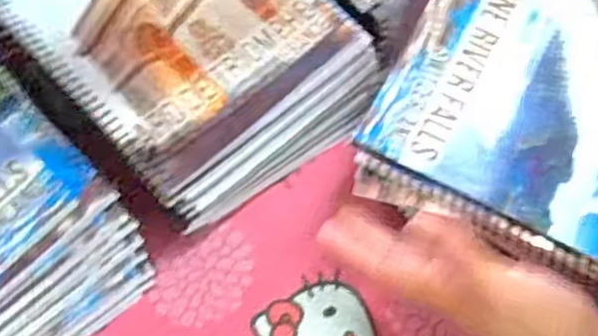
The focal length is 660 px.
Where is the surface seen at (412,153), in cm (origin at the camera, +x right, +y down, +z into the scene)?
(6.2, -0.8, 35.2)

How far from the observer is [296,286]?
44.3cm

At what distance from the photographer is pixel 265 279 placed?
0.447 meters

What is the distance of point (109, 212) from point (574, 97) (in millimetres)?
268

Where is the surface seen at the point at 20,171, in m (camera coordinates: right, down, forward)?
(-0.151, 0.000, 0.395)

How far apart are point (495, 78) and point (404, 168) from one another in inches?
2.90

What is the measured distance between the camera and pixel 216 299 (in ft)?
1.458

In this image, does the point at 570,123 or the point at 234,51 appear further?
the point at 234,51

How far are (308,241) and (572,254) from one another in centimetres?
18.3

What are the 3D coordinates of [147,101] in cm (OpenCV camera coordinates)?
(-8.7, -4.0, 40.3)

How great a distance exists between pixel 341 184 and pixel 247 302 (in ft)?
0.326

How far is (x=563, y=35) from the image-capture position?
0.354m

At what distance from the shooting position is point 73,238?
39.0 cm

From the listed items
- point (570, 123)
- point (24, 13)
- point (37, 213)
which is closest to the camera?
point (570, 123)

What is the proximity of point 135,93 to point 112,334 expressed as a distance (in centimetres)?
15.1

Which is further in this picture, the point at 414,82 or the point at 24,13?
the point at 24,13

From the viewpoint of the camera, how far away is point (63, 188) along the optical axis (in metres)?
0.390

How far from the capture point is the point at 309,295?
439mm

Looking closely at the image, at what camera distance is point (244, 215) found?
1.527 ft

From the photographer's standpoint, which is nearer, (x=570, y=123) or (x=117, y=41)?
(x=570, y=123)

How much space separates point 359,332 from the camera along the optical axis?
1.403ft

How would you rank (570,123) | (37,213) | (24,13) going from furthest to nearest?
(24,13) > (37,213) > (570,123)

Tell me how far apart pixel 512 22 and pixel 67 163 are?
0.267 m
